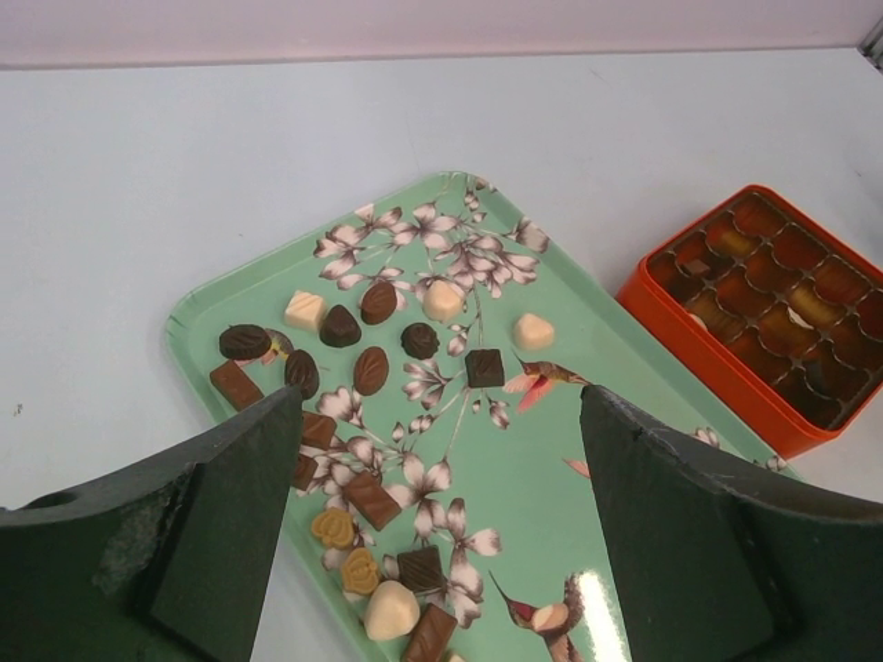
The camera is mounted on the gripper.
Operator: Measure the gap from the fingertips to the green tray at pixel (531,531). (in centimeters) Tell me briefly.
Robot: Roughly 24.3 cm.
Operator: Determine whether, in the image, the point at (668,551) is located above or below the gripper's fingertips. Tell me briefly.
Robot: The point at (668,551) appears below the gripper's fingertips in the image.
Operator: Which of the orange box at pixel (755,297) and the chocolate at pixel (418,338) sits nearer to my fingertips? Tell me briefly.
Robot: Should be the chocolate.
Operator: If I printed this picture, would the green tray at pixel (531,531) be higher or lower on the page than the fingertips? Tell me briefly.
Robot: The green tray at pixel (531,531) is lower in the picture.
